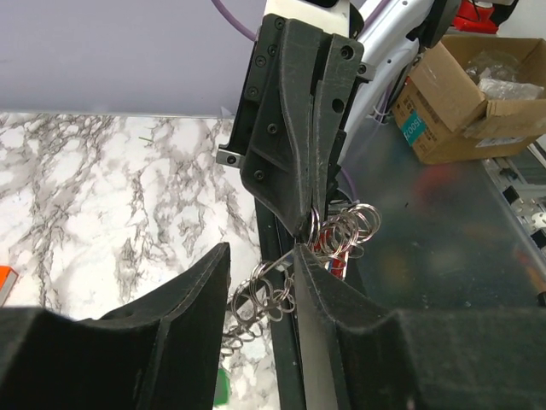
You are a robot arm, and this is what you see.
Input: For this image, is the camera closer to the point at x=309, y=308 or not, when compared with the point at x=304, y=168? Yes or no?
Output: Yes
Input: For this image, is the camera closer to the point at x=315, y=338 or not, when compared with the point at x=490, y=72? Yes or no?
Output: Yes
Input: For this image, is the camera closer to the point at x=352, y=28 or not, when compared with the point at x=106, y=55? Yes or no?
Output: Yes
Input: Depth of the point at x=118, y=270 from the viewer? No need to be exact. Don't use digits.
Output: Forty-nine centimetres
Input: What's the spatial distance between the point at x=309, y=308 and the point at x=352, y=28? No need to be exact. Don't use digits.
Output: Twenty-six centimetres
